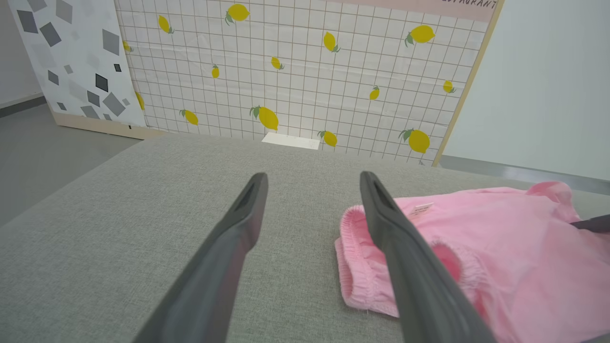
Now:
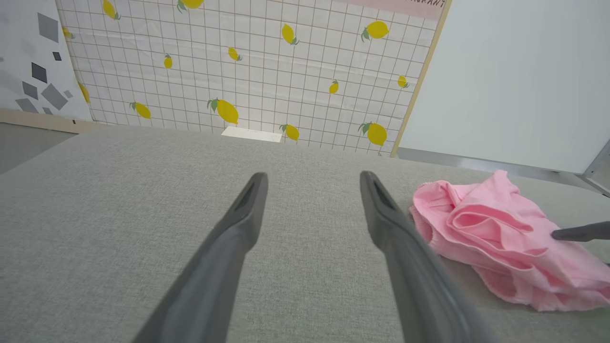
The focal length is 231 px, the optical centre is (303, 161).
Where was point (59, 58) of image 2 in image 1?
[119, 69]
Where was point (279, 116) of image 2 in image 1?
[317, 123]
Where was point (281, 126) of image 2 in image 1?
[319, 133]
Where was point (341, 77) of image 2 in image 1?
[382, 83]
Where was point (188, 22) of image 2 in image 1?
[234, 34]
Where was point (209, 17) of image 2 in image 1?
[254, 28]
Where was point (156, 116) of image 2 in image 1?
[203, 123]
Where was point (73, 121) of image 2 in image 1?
[129, 126]
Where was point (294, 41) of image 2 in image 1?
[336, 48]
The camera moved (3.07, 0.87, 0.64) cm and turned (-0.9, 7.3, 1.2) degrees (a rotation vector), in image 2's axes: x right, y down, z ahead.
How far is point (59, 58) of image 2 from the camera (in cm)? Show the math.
Same point in image 1: (119, 69)
Lens distortion: too large to triangulate
Estimated depth ≈ 80.3 cm
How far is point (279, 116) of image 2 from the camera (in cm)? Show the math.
Same point in image 1: (317, 123)
Lens distortion: small
With the camera's turn undone = (317, 123) rotated by (0.9, -7.3, -1.2) degrees = (287, 119)
Shift in x = 287 - 279 = 8 px, too small to triangulate
Estimated depth ≈ 89.5 cm
